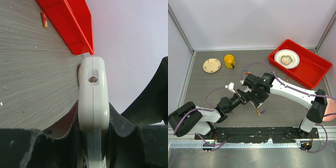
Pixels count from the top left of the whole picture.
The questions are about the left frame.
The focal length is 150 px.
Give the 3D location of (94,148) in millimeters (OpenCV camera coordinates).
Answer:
(7, 40, 92)

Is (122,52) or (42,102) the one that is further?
(122,52)

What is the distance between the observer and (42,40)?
1.311 ft

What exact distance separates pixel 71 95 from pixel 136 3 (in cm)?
52.0

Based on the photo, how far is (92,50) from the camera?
1.804ft

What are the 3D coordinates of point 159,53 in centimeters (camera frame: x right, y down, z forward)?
(35.2, -14.1, 66.1)

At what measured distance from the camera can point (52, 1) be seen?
41.2 centimetres

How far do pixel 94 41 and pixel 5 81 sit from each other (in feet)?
1.83

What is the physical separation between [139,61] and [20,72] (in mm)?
563

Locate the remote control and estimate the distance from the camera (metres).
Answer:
(93, 104), 0.079 metres

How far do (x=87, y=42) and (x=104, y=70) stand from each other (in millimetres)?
434

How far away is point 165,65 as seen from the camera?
0.408ft

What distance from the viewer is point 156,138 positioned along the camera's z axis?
3.2 centimetres

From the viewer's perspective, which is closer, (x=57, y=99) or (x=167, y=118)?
(x=167, y=118)

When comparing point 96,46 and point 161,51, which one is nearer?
point 161,51

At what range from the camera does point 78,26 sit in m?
0.46

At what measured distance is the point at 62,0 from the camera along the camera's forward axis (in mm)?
399

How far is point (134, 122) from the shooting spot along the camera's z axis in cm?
17.3
